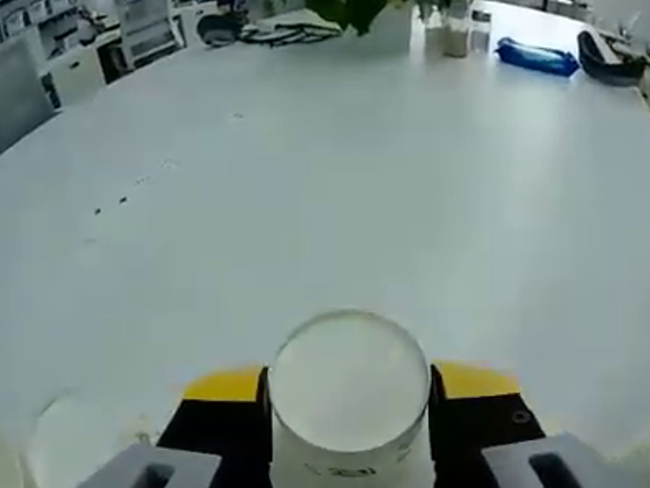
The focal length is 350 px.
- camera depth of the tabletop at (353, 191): 31.1 cm.
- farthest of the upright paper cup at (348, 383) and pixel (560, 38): Pixel (560, 38).
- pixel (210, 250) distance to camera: 27.6 cm.
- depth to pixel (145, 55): 214.6 cm.
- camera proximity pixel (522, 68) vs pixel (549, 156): Pixel (549, 156).
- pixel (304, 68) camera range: 57.6 cm.
